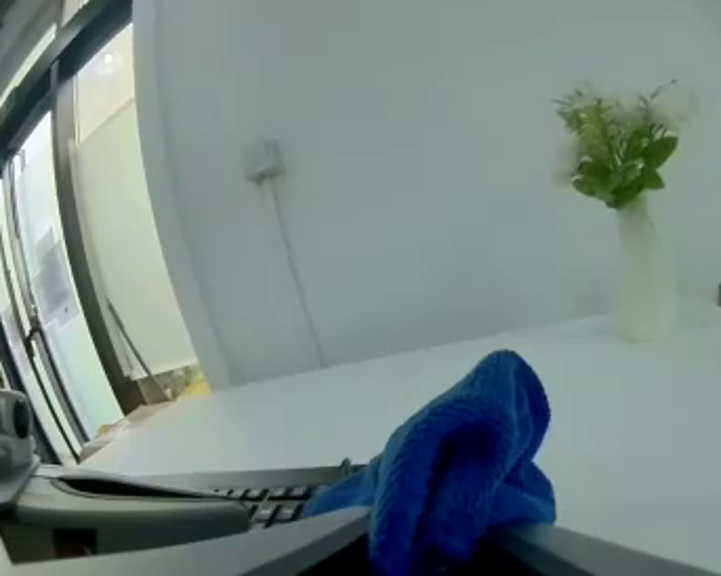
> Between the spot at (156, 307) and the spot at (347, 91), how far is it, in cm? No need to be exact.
~122 cm
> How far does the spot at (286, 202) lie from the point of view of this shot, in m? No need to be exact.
The camera is 0.78 m from the spot at (286, 202).
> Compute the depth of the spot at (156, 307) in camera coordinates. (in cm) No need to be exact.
Close to 138 cm.
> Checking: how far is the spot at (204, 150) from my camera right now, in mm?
It's roughly 824 mm from the lens.
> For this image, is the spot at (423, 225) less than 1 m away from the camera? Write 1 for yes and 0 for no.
1
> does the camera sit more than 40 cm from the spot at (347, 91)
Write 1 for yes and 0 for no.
1
